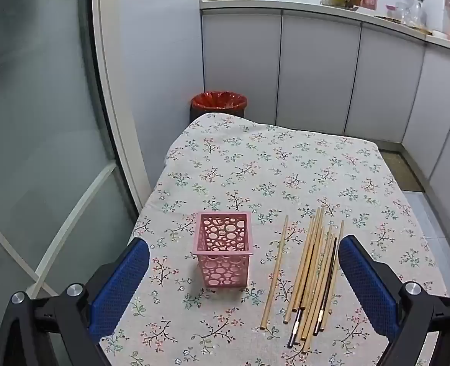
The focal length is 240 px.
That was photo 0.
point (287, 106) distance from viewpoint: 1161 millimetres
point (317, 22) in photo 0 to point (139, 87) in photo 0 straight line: 850 millimetres
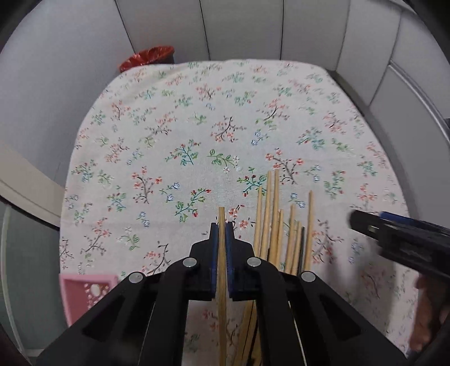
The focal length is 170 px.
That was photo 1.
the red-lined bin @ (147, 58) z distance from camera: 603 millimetres
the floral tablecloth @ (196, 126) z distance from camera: 266 millimetres
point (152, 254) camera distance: 189 millimetres
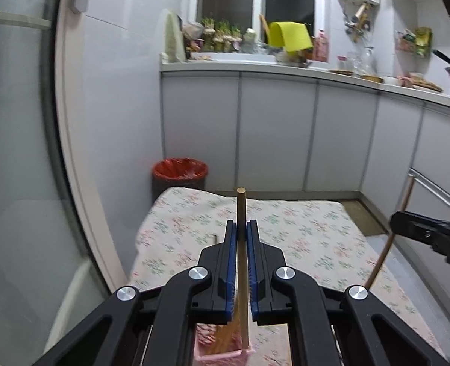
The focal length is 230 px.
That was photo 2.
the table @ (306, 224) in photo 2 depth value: 639 millimetres
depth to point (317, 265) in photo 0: 357 millimetres
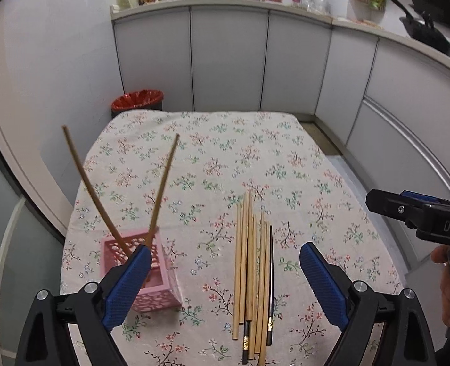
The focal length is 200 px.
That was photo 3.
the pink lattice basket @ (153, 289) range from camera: 158 millimetres
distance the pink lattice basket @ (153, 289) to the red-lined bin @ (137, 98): 964 millimetres
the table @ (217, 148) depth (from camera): 473 millimetres
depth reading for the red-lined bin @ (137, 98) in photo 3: 871 millimetres
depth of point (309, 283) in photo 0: 328 millimetres
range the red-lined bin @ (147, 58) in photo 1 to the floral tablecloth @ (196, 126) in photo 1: 693 millimetres
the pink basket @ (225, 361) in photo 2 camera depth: 239 millimetres
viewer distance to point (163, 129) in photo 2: 1151 millimetres
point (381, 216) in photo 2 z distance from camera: 1059 millimetres
